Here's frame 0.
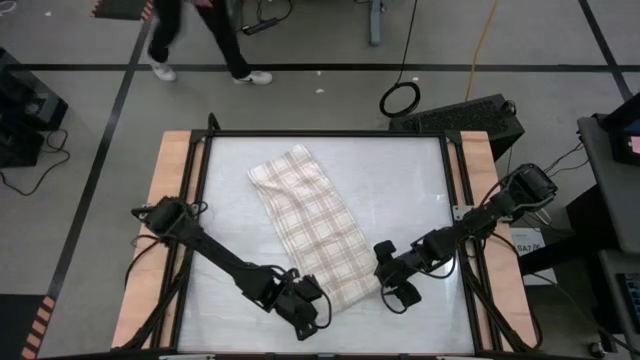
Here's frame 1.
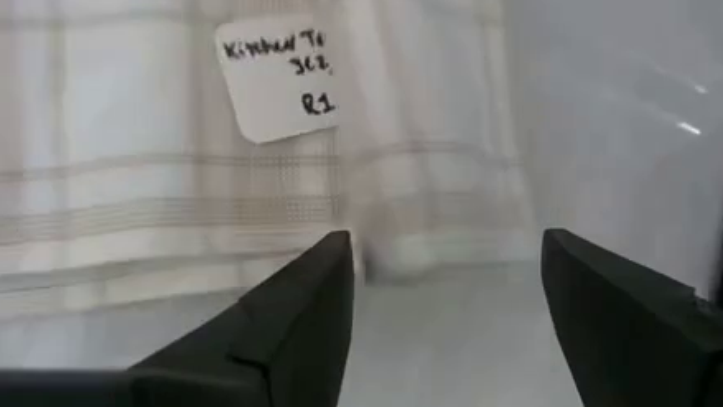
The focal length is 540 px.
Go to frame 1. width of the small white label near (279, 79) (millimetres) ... 31
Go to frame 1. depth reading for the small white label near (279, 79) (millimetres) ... 156
